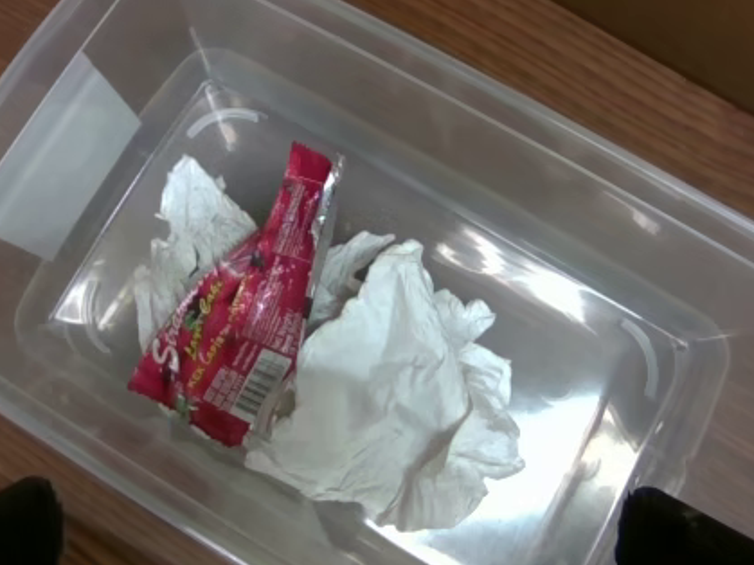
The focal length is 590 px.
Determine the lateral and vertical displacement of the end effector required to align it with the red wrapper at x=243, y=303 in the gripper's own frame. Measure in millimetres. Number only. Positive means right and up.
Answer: (-44, -45)
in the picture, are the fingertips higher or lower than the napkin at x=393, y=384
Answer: lower
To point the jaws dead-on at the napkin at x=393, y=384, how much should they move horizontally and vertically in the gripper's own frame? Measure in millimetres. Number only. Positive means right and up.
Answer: (24, -77)
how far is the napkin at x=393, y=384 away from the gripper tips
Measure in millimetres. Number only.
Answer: 171
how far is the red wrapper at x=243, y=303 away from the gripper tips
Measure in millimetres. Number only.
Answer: 180
